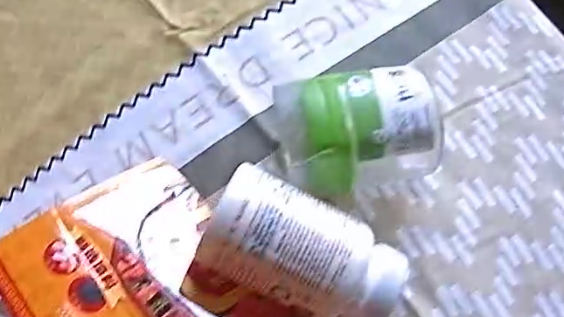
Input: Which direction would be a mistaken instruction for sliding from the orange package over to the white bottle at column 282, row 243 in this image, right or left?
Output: Left.
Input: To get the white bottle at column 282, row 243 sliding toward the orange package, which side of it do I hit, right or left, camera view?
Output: Right.
